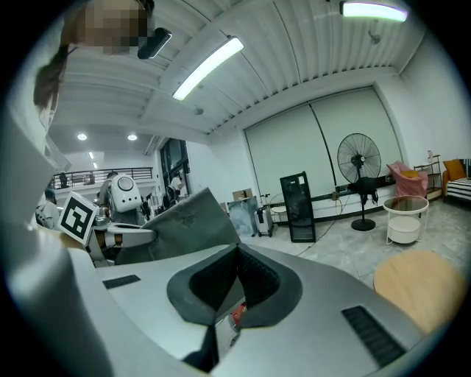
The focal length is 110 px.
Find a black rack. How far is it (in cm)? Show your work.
Pixel: (299, 206)
Endpoints: (286, 210), (312, 206)
Span in the image = √((312 − 286)² + (210 − 206)²) = 26 px
Physical span ≈ 37.9 cm
Depth = focal length × physical span ÷ span in the image = 110 × 37.9 ÷ 26 = 160.3 cm
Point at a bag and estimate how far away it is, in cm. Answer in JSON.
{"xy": [184, 222], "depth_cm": 23.0}
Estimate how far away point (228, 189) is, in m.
3.176
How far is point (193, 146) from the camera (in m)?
3.839
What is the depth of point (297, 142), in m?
2.233
